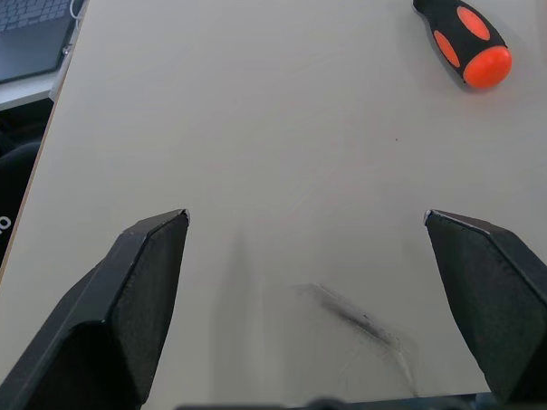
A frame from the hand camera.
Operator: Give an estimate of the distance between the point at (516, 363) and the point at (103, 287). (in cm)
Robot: About 7.8 cm apart.
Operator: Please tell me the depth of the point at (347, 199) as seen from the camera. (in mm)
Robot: Looks like 166 mm.
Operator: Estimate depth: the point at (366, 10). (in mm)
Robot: Around 230 mm.
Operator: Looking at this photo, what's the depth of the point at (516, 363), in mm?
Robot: It's roughly 66 mm from the lens.
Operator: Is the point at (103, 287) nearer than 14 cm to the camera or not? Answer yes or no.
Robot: yes
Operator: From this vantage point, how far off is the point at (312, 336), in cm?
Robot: Estimated at 14.4 cm.
